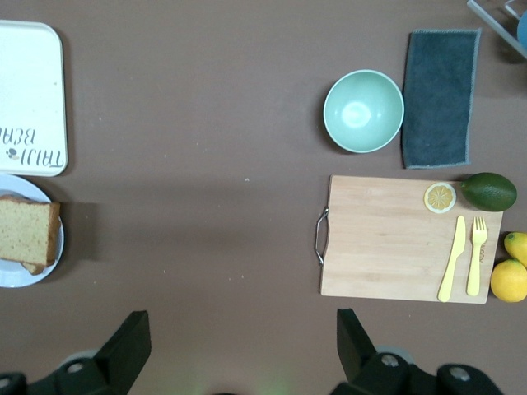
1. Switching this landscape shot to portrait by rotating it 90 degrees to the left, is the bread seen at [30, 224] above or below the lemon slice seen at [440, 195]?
below
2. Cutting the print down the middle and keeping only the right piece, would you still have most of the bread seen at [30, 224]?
no
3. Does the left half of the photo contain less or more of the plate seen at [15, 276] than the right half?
more
